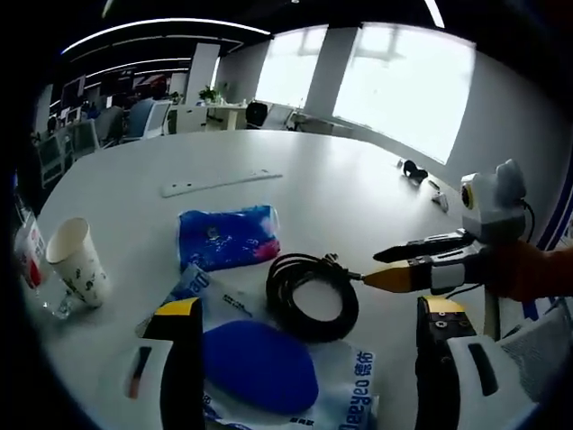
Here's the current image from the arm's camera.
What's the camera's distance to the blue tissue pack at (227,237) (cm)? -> 24.1 cm
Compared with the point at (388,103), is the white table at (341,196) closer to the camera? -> Yes
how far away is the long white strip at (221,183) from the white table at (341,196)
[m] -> 0.276 m
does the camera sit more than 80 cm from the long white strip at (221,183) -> No
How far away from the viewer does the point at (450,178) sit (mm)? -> 1509 mm
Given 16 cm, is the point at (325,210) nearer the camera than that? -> No
